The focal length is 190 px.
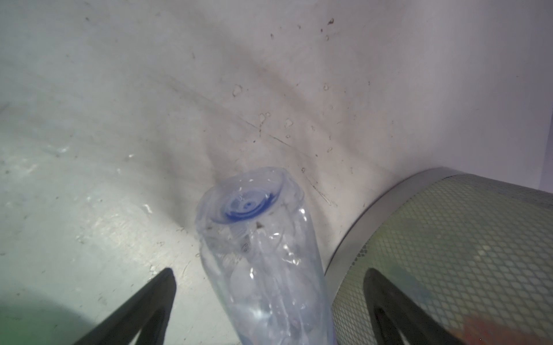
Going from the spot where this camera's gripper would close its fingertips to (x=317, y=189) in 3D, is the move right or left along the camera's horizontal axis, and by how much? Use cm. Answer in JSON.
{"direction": "right", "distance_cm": 3.3}

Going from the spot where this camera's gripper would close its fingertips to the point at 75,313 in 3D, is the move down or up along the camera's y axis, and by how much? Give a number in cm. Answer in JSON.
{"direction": "down", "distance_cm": 2.2}

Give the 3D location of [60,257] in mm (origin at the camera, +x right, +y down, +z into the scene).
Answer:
(-102, 40, 93)

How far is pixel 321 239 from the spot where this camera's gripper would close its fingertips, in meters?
0.071

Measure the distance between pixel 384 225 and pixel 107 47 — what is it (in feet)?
0.600

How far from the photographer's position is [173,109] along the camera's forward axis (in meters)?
0.091

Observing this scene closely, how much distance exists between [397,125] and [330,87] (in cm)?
6.6

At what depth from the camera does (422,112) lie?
149mm

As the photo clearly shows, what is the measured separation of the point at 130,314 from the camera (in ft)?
0.216

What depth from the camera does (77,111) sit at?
7.9 centimetres

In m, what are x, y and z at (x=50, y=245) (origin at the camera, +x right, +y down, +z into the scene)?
(-0.103, 0.033, 0.091)

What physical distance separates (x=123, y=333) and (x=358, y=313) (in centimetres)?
14.0

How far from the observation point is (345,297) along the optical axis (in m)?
0.149

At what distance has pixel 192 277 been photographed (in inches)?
4.83

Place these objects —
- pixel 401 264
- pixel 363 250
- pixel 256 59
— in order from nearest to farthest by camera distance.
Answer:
1. pixel 256 59
2. pixel 401 264
3. pixel 363 250

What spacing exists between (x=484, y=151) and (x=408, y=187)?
0.121 meters

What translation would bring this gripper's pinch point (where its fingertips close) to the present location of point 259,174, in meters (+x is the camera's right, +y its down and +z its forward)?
(-0.006, -0.048, 0.023)

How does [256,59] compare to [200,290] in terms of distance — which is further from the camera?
[200,290]

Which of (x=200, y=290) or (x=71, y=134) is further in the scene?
(x=200, y=290)

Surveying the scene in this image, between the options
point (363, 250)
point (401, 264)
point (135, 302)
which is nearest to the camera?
point (135, 302)

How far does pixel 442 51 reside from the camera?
13.7 cm

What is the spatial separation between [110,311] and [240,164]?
10.8 centimetres

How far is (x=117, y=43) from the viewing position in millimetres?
77

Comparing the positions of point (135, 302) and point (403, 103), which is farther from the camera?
point (403, 103)

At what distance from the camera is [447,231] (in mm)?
117

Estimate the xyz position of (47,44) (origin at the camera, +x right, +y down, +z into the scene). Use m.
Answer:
(-0.082, -0.043, 0.071)

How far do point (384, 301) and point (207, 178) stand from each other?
0.098m
